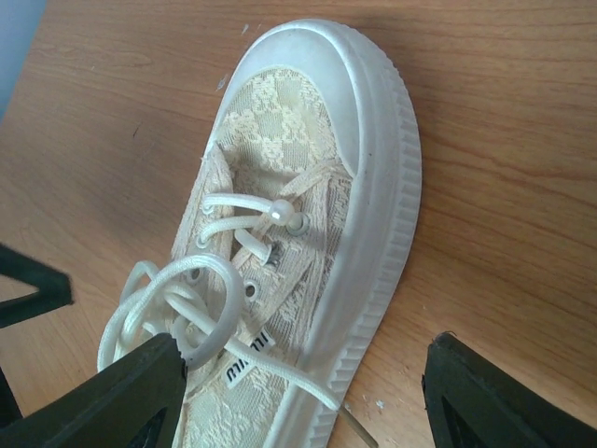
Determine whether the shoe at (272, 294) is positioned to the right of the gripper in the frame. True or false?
False
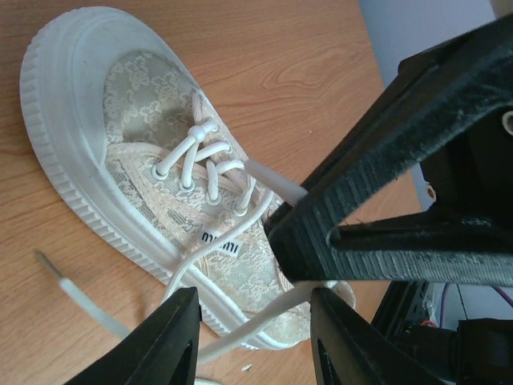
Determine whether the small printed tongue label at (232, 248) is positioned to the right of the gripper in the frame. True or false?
False
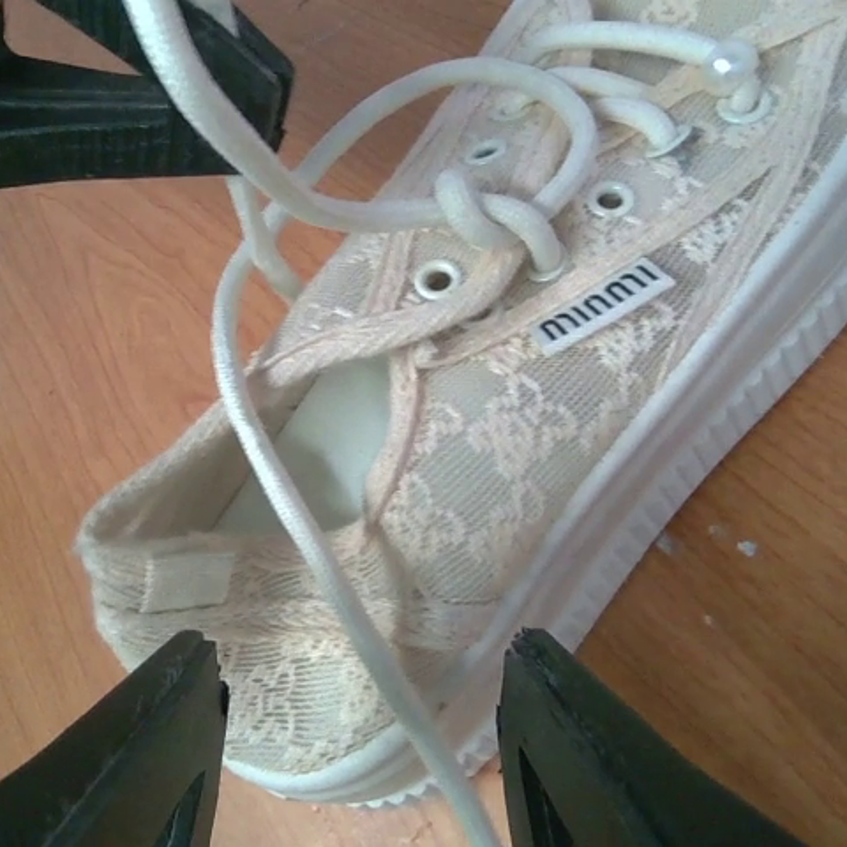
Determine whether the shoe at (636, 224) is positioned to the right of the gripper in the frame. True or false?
True
